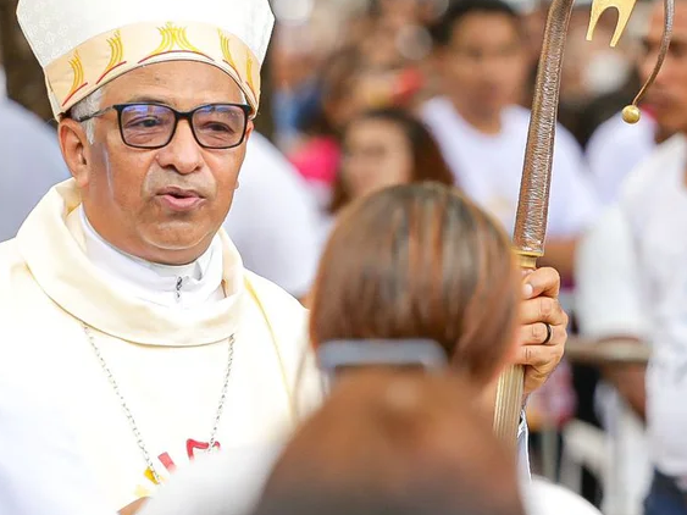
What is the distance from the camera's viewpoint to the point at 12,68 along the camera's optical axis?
12.3m

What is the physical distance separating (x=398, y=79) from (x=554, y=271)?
18.0m

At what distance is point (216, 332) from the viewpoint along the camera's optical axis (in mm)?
6920

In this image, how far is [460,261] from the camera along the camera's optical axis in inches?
174

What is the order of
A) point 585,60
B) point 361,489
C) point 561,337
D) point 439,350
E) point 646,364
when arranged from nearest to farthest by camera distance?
point 361,489
point 439,350
point 561,337
point 646,364
point 585,60

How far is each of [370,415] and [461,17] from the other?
48.6 feet

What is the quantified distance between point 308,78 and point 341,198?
1857cm

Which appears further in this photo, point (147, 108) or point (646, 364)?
point (646, 364)

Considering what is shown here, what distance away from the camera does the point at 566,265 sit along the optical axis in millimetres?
16023

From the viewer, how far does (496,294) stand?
4424 mm

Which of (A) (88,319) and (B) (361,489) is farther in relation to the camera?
(A) (88,319)

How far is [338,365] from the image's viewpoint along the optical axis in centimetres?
393

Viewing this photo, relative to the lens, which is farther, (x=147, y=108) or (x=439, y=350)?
(x=147, y=108)

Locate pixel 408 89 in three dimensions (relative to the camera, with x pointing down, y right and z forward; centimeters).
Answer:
(-97, 37, 2306)

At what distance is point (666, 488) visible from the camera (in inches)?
436

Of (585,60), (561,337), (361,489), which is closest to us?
(361,489)

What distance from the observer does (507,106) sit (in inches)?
711

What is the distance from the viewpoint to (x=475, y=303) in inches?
173

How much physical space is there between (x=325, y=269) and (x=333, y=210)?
39.6 ft

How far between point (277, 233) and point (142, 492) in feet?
18.3

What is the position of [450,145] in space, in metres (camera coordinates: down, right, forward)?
(-0.48, 0.46, 17.25)

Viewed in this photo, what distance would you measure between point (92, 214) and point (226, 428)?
0.54 m

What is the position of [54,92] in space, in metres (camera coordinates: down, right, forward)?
(-0.30, -0.53, 7.34)
